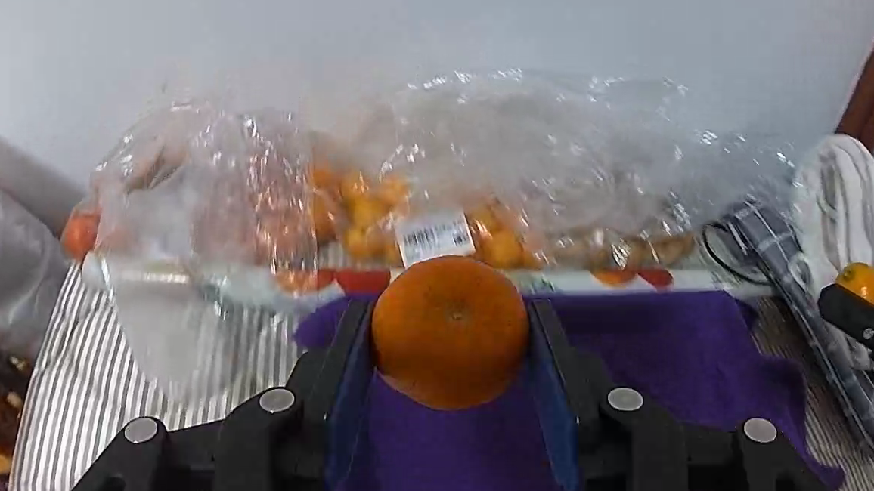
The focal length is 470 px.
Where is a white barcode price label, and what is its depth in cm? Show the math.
Position in the image: (441, 233)
Edges: (398, 244), (470, 229)
Size in the image = sqrt((470 - 398)**2 + (244 - 229)**2) = 74 px
Physical size ~ 5.8 cm
Distance = focal length * physical size / size in the image = 470 * 5.8 / 74 = 36.8 cm
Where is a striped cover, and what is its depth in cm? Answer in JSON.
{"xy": [88, 387], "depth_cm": 23.1}
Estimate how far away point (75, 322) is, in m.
0.263
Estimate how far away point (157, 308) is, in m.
0.294
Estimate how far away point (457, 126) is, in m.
0.372
